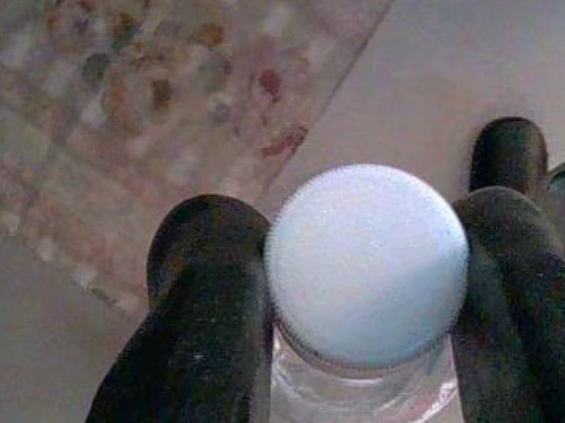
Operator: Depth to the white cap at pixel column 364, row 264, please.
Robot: ~0.083 m.
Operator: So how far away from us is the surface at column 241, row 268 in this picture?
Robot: ~0.079 m.
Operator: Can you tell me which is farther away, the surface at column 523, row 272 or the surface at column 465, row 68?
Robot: The surface at column 465, row 68.
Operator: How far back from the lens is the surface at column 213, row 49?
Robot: ~0.635 m.
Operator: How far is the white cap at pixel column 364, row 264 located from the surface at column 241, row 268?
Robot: ~0.016 m.
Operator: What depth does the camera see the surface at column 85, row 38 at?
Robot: ~0.654 m.
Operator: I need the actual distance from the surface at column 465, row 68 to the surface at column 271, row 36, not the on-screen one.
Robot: ~0.189 m.
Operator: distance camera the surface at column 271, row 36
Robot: ~0.622 m.
